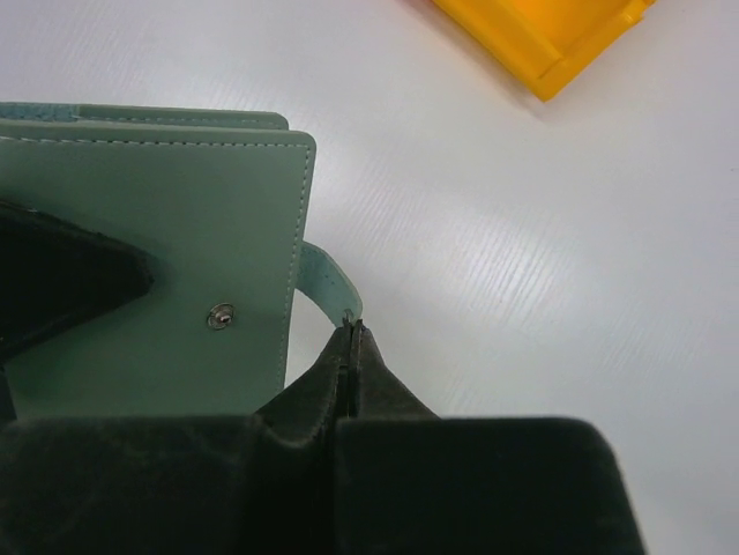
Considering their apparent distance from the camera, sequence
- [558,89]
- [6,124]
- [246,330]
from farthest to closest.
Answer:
[558,89]
[246,330]
[6,124]

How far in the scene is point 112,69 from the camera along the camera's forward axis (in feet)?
1.037

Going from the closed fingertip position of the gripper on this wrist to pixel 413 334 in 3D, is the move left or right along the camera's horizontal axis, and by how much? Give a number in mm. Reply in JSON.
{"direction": "right", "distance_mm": 37}

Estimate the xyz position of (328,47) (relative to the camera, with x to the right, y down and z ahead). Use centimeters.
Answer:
(-3.2, -16.6, 32.3)

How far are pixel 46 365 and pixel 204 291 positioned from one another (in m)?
0.040

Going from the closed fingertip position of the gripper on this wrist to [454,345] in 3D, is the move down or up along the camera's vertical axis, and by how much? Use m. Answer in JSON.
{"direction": "down", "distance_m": 0.029}

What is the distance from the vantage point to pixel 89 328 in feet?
0.356

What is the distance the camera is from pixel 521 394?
1.136 ft

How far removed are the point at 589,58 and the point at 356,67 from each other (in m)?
0.154

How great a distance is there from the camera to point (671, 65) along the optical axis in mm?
337

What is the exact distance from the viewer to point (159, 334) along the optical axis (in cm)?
12.0

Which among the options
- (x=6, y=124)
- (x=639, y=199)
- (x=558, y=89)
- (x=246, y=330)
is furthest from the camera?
(x=639, y=199)

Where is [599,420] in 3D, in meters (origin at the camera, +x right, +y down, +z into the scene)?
(0.177, 0.109, 0.351)

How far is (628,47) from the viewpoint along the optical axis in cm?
33.4

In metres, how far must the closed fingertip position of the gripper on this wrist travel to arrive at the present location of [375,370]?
0.044

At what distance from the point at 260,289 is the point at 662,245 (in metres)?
0.334

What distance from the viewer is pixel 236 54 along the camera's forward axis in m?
0.320

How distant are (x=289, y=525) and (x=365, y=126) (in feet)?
1.013

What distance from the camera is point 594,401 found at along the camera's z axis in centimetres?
35.0

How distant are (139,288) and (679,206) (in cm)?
38.0

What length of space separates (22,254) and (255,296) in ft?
0.188

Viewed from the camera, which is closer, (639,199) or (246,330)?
(246,330)

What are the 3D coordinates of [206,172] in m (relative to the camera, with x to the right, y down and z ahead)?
(-0.039, -0.025, 0.106)

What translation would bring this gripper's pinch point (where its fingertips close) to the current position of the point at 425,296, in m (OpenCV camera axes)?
(0.045, -0.007, 0.188)

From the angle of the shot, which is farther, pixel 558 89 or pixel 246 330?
pixel 558 89

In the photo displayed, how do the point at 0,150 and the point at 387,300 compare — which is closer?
the point at 0,150

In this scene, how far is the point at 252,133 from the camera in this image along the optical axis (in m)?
0.109
